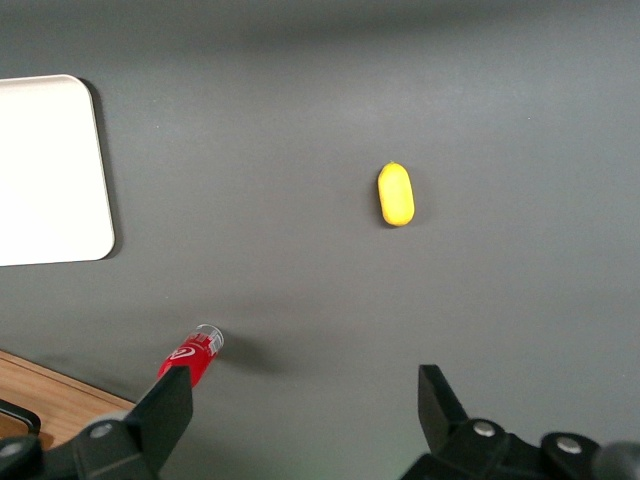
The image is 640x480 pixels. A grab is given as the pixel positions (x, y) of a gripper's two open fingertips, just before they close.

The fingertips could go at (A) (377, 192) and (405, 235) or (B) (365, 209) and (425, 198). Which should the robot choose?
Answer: B

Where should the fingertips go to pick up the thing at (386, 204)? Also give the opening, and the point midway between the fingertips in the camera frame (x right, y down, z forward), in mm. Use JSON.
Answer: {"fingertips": [[371, 198], [416, 189]], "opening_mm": 64, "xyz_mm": [98, -66, 548]}

